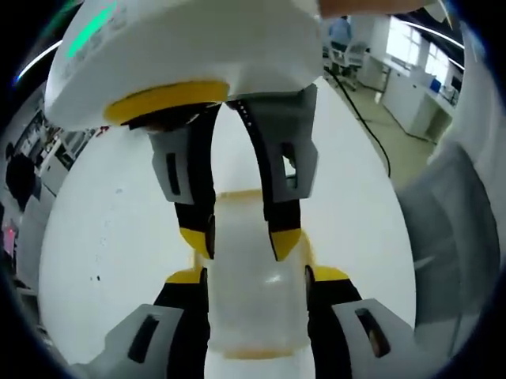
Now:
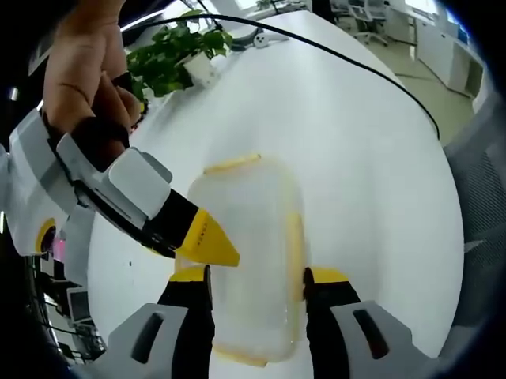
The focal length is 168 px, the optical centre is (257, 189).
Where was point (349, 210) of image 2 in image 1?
[323, 236]
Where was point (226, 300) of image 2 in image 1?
[221, 315]
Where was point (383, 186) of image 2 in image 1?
[348, 219]
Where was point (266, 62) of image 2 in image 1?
hidden
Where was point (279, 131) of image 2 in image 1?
hidden
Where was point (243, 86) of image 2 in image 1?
[230, 117]
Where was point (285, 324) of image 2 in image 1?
[280, 329]
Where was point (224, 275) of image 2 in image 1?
[217, 292]
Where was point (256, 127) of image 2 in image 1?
[244, 160]
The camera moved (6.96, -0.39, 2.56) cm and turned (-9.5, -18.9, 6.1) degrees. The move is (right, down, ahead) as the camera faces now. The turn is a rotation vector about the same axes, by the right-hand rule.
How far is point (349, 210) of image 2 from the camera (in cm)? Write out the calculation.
Same point in image 1: (323, 236)
Lens distortion: too large to triangulate
Estimated depth ≈ 16.3 cm
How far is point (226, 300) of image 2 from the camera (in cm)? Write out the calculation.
Same point in image 1: (221, 315)
Lens distortion: too large to triangulate
Estimated depth ≈ 17.4 cm
